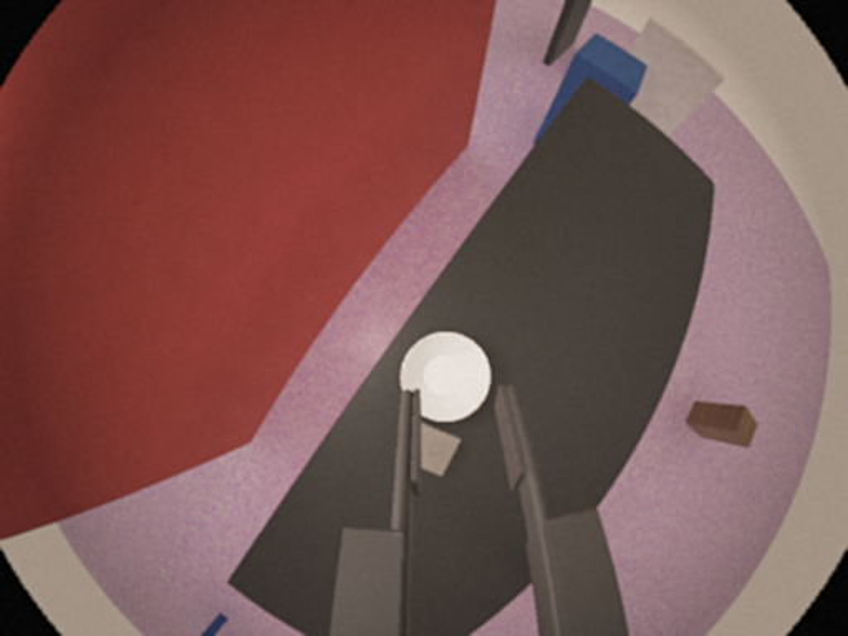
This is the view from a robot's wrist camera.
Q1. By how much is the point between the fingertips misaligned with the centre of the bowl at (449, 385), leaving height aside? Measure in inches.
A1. ~0.9 inches

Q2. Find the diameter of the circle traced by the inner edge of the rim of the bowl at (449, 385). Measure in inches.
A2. ~5.3 inches

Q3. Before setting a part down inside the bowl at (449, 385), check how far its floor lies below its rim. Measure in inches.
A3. ~1.9 inches

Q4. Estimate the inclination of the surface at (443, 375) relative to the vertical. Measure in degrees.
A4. ~90 degrees

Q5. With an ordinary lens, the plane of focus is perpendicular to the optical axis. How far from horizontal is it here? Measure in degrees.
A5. ~8 degrees

